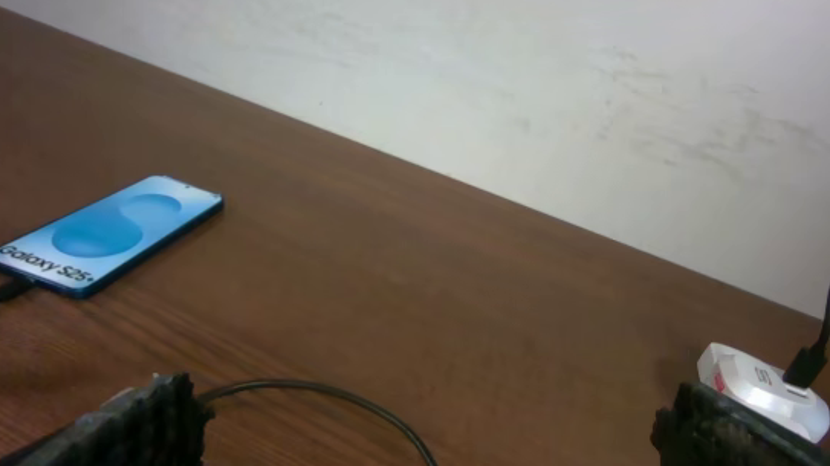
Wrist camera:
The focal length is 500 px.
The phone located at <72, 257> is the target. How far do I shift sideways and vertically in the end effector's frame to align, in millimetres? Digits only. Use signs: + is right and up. [-251, -92]
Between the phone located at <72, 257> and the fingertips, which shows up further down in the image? the fingertips
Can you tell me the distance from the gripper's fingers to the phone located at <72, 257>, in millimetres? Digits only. 347
